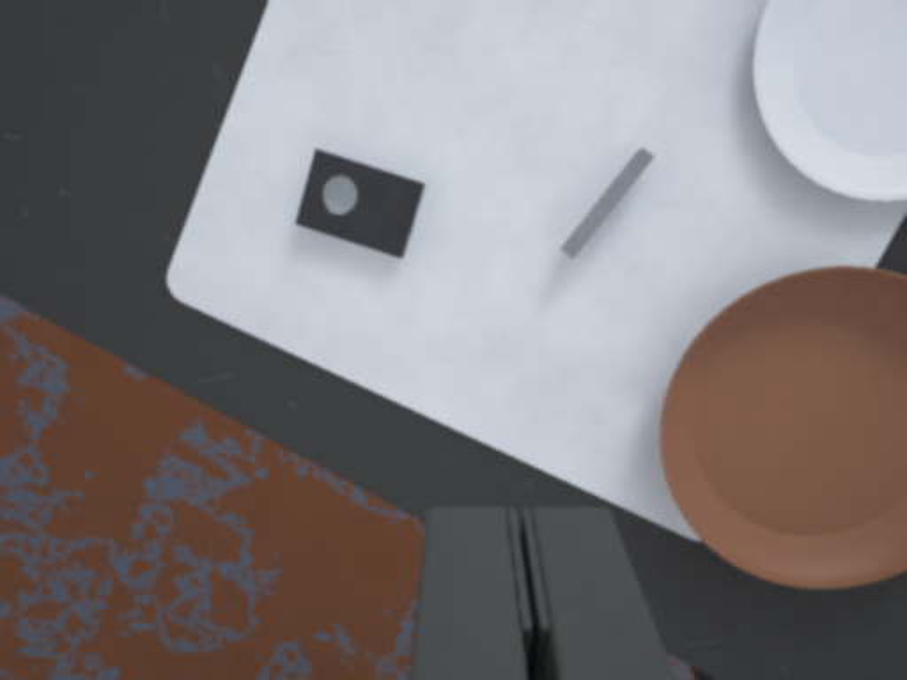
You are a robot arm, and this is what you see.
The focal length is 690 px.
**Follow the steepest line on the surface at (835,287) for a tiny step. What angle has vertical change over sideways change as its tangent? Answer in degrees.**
33 degrees.

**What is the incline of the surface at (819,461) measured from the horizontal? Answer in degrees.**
0 degrees.

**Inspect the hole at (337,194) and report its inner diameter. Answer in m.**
0.023 m.

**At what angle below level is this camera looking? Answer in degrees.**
79 degrees.

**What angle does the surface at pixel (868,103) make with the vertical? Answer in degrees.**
90 degrees.

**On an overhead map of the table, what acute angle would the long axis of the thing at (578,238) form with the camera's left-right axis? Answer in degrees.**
53 degrees.

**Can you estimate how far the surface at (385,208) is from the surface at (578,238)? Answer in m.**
0.113 m.

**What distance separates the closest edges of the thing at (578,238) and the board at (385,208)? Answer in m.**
0.087 m.

